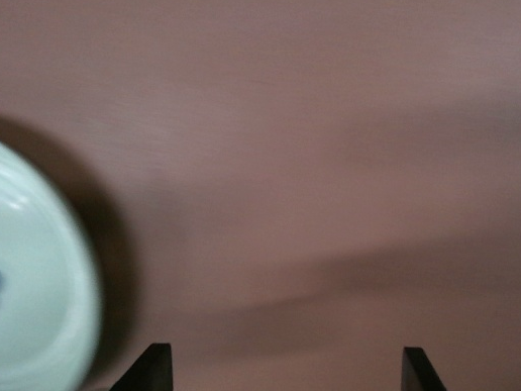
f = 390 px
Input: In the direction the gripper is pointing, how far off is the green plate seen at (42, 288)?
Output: 8.1 cm
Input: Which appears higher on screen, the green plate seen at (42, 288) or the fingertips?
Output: the green plate seen at (42, 288)
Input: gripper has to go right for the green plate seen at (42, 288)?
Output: no
